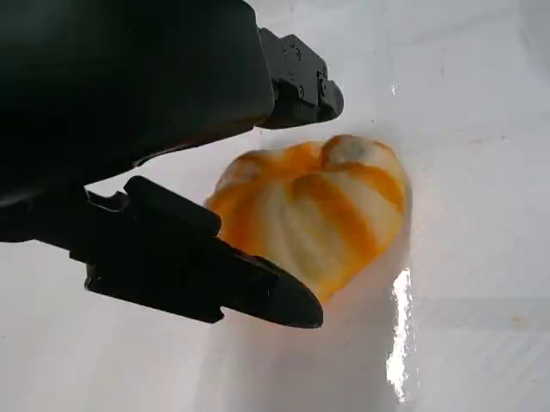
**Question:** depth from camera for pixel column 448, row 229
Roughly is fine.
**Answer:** 16 centimetres, roughly.

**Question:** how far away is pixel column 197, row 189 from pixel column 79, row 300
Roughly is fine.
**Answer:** Estimated: 12 centimetres.

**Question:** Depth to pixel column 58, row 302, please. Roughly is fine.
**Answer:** About 27 centimetres.

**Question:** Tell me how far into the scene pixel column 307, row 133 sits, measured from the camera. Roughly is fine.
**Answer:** Roughly 24 centimetres from the viewpoint.

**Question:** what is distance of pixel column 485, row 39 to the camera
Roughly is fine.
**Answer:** Roughly 22 centimetres from the viewpoint.

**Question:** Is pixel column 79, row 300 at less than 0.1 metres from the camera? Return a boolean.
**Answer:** false

